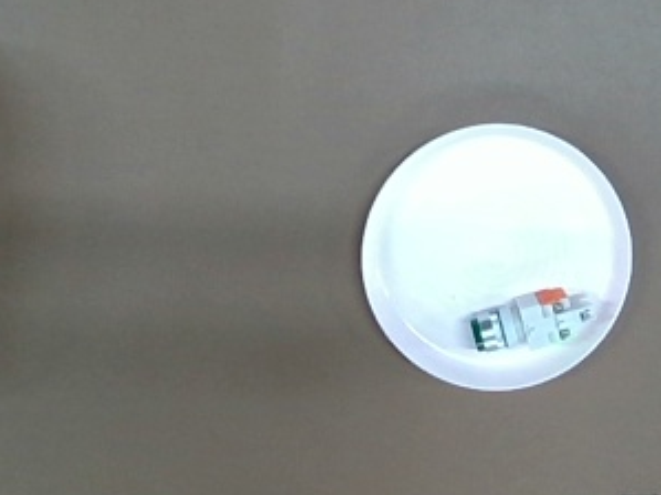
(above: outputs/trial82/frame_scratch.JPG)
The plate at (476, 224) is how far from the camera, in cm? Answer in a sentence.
It's about 58.8 cm away.
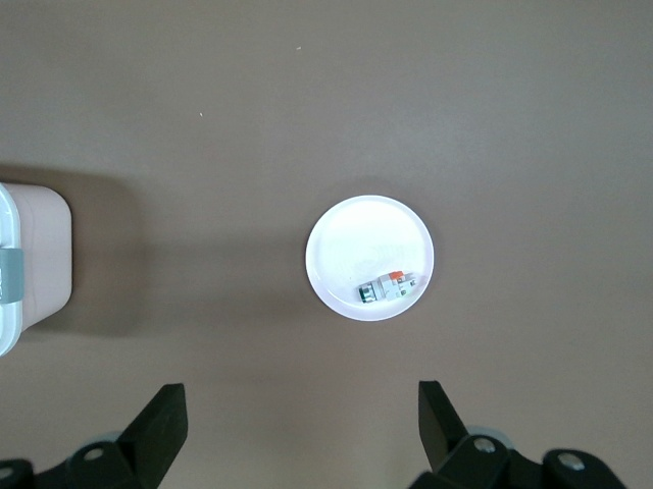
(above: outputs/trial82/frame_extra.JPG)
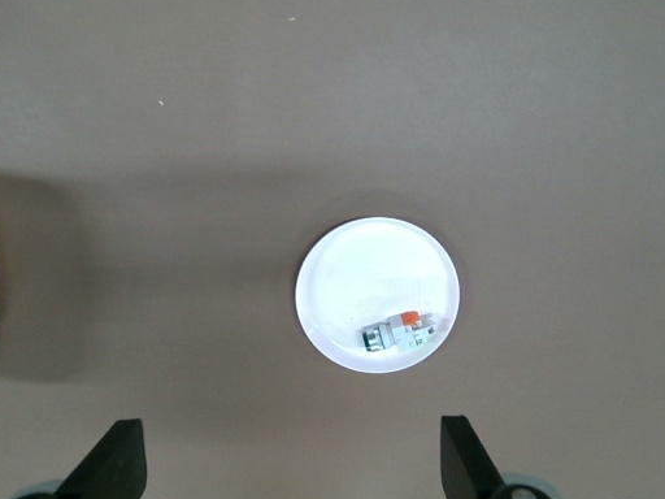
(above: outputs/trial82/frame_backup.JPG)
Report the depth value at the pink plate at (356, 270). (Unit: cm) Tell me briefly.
Estimated at 57.8 cm.
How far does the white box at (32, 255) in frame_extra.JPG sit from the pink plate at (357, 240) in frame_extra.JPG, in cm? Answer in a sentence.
I'd say 42.8 cm.
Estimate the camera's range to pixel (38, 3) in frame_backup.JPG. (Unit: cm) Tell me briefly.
52.2 cm.
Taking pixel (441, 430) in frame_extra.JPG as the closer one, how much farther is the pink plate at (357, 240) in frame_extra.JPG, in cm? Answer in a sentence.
That's about 46.4 cm.
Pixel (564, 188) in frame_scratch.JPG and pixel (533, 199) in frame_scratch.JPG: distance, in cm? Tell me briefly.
Estimated: 2.3 cm.
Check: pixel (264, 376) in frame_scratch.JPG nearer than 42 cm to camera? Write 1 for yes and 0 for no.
0
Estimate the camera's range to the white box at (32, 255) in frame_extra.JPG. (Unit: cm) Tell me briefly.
Maybe 49.6 cm.
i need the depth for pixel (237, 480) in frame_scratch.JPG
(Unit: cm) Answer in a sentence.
Pixel (237, 480) in frame_scratch.JPG sits about 64.2 cm away.
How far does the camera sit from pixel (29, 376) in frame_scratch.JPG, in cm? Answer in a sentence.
It's about 64.6 cm away.
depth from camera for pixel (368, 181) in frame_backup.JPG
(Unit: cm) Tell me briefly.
Maybe 56.0 cm.
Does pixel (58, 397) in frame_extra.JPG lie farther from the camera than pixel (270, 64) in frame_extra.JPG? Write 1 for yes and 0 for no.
1
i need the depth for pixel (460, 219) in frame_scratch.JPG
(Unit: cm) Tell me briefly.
Close to 58.9 cm.
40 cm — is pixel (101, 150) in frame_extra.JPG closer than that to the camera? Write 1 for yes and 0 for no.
0
